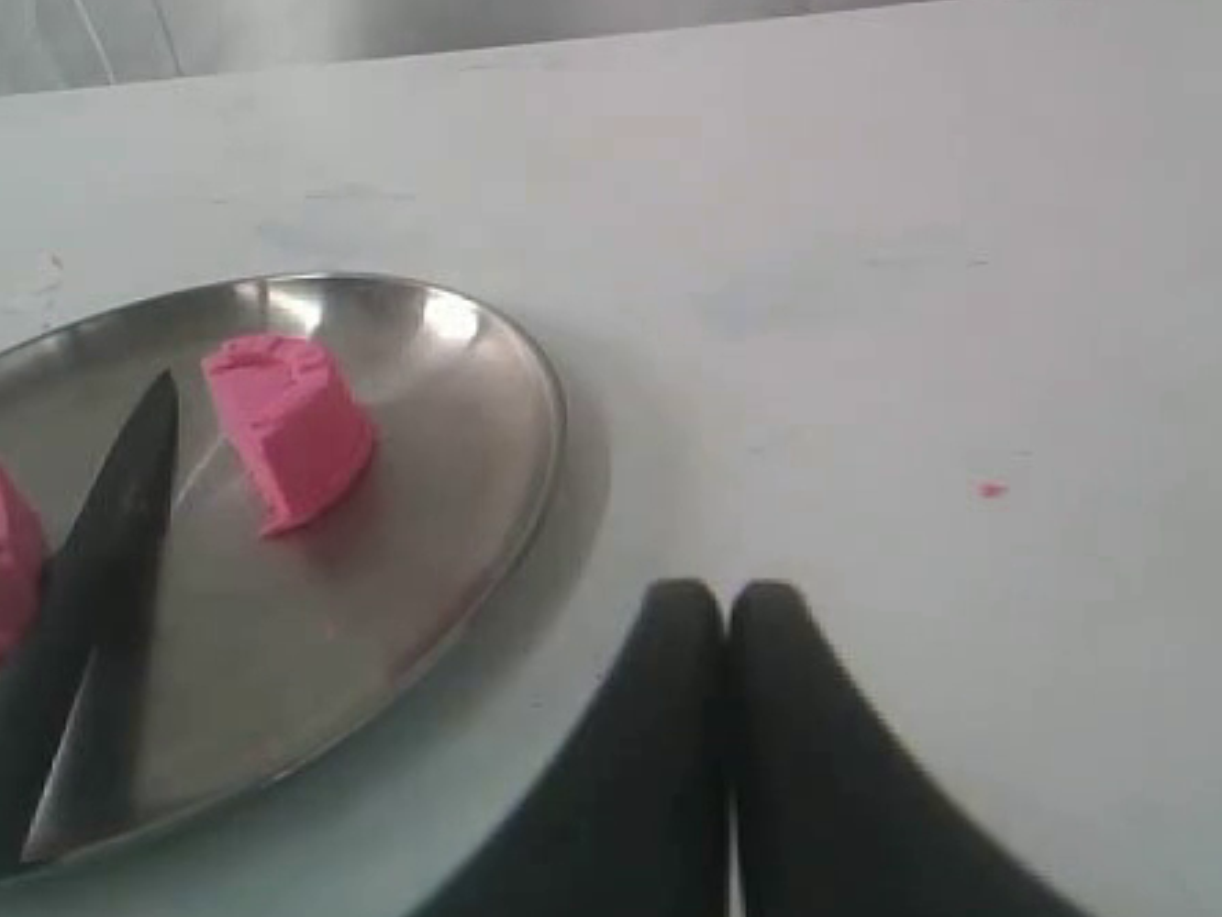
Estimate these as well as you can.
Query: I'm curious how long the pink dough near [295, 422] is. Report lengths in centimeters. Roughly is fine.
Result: 6 centimeters
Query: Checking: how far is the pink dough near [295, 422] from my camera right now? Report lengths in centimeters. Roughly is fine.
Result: 40 centimeters
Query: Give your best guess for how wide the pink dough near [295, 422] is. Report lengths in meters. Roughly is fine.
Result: 0.04 meters
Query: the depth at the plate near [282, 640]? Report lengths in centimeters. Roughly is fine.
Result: 36 centimeters
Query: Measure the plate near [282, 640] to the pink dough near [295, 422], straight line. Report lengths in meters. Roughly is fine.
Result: 0.07 meters
